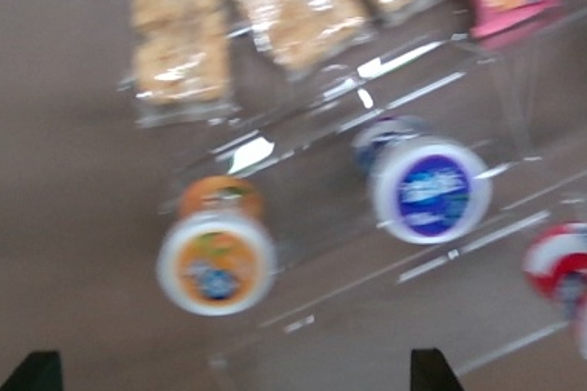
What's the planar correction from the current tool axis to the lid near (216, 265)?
2.4 centimetres left, then 2.5 centimetres down
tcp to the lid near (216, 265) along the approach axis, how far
15.0 centimetres
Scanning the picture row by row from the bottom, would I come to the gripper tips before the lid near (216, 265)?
yes
